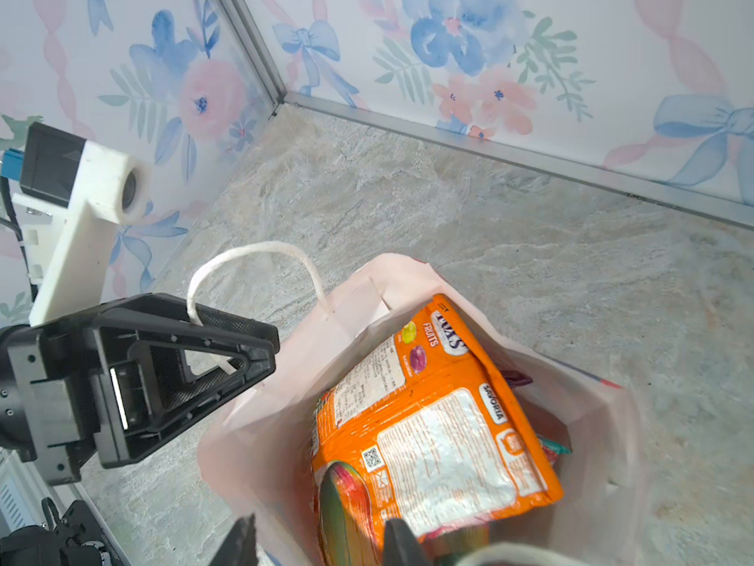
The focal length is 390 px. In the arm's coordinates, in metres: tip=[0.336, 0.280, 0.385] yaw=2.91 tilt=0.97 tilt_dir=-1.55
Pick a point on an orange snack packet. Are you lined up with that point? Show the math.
Orange snack packet: pixel (427, 454)
Spot straight below the gripper: (437, 524)
Error right in the picture: about 0.019 m (measured parallel to the ground, though from here the point appears left of the landing spot)
Error up in the picture: about 0.034 m
Picture right, in the arm's axes = (cos(yaw), sin(yaw)) = (cos(2.91), sin(2.91)) = (-0.973, 0.230)
Picture up, in the arm's axes = (-sin(yaw), cos(yaw)) = (-0.230, -0.973)
Move = error right * picture right + error up * picture up = 0.019 * (-0.973, 0.230) + 0.034 * (-0.230, -0.973) = (-0.026, -0.029) m
New position = tip + move = (0.336, 0.280) + (-0.026, -0.029) = (0.310, 0.251) m
Distance to move = sqrt((-0.026)^2 + (-0.029)^2) = 0.039 m
Lined up (within 0.02 m)? 0.039 >= 0.02, so no
